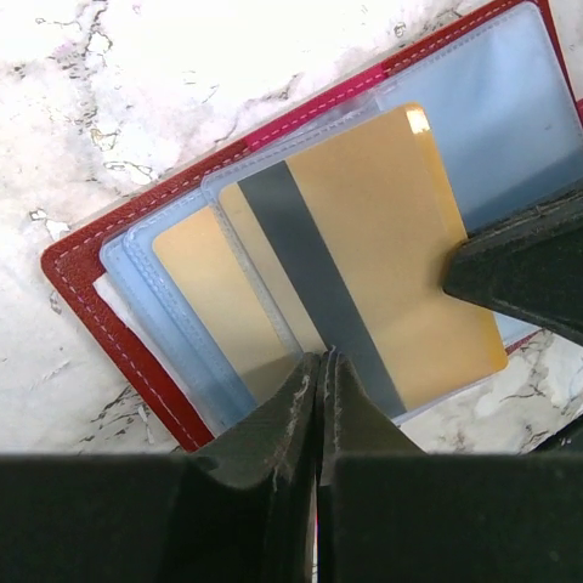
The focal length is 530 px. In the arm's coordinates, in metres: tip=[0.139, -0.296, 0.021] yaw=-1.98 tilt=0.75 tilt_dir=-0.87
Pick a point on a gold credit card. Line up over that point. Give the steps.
Gold credit card: at (343, 218)
Where the gripper would land: (310, 352)
Offset right in the image: about 0.003 m
Offset up in the image: about 0.042 m
Image right, in the arm's axes = (cos(yaw), sin(yaw)) = (cos(-1.98), sin(-1.98)) = (-0.398, -0.917)
Image up, in the arm's axes = (-sin(yaw), cos(yaw)) = (0.917, -0.398)
Move = offset right * image right + offset up * image up = 0.003 * (-0.398, -0.917) + 0.042 * (0.917, -0.398) = (0.037, -0.019) m
Goal = tip + move = (0.139, -0.296) + (0.037, -0.019) = (0.176, -0.315) m
Distance to move = sqrt(0.037^2 + (-0.019)^2) = 0.042 m
Already lined up (within 0.02 m)? 0.042 >= 0.02, so no
